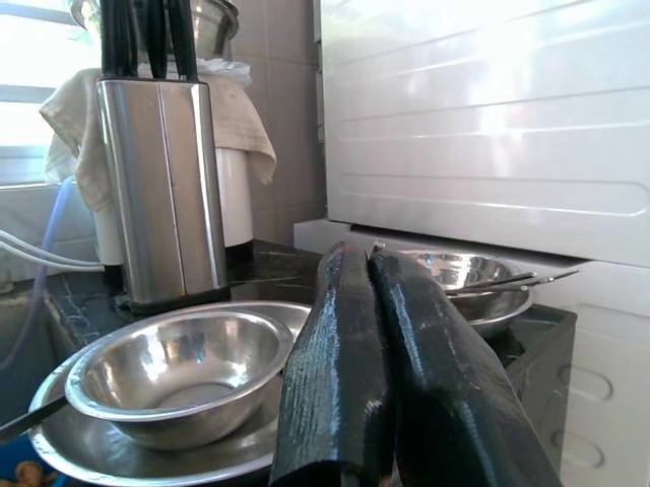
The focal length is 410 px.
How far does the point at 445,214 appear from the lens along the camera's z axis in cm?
53.4

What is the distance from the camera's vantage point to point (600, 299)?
1.336 feet

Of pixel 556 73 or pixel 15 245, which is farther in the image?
pixel 15 245

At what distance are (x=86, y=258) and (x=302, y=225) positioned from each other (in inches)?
13.62

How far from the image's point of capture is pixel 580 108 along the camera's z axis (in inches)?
15.65

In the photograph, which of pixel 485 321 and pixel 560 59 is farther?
pixel 560 59

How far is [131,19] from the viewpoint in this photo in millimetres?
411

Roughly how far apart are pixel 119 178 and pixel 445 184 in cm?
38.3

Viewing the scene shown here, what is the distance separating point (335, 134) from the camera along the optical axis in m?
0.649

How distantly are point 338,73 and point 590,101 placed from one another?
0.349m

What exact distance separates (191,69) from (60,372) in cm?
32.3

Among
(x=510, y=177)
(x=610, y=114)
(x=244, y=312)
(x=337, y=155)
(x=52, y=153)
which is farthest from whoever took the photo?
(x=337, y=155)

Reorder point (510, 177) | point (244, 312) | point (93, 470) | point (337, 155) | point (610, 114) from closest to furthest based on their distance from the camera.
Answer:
point (93, 470) < point (244, 312) < point (610, 114) < point (510, 177) < point (337, 155)

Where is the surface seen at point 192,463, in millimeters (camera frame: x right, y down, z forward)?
(-62, 108, 194)

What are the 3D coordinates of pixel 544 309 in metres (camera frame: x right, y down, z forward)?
(0.216, 0.070, 0.389)

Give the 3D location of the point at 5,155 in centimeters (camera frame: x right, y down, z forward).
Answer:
(-42.1, -11.0, 53.9)

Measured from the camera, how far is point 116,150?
0.403 metres

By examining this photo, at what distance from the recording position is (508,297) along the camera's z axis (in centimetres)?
34.1

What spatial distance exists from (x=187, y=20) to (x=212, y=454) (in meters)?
0.415

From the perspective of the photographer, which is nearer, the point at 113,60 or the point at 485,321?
the point at 485,321

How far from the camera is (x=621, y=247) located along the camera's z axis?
0.391 meters

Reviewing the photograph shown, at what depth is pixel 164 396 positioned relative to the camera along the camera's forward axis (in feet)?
0.819

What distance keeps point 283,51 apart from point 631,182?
61.3cm
